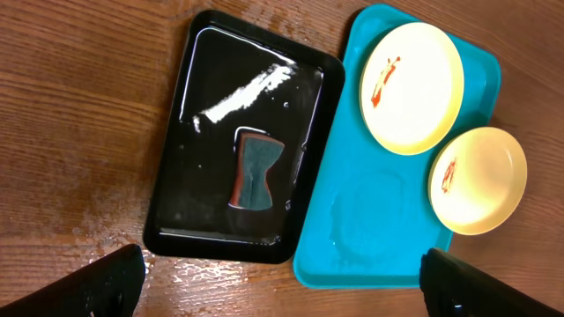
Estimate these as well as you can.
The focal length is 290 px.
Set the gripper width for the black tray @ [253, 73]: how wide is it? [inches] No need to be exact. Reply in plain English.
Measured across, the black tray @ [253, 73] comes to 8 in.
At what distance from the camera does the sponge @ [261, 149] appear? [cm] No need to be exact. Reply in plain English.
The sponge @ [261, 149] lies at roughly 37 cm from the camera.
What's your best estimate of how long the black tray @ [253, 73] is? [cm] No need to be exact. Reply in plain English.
Judging from the image, the black tray @ [253, 73] is about 28 cm long.
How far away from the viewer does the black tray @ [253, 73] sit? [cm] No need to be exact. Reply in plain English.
The camera sees the black tray @ [253, 73] at a depth of 35 cm.
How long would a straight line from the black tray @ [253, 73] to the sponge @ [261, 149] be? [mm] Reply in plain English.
A straight line from the black tray @ [253, 73] to the sponge @ [261, 149] would be 94 mm long.
